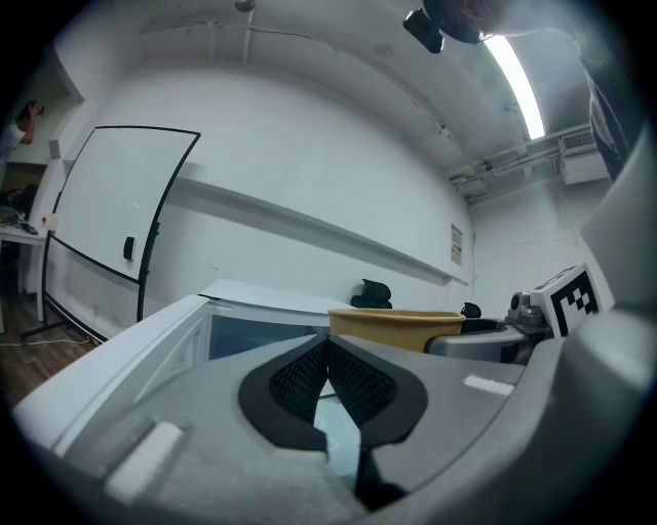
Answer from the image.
1. quick check: the container at column 395, row 326 or pixel column 196, row 282 closer to cam?
The container at column 395, row 326.
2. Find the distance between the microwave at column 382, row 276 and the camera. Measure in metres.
No microwave in view.
3. Report the point-to-point distance between pixel column 363, row 380 and pixel column 365, row 156. Measure in metres.
1.645 m.
4. Which of these is closer to the viewer: pixel column 417, row 194 or pixel column 337, row 250?
Pixel column 337, row 250.
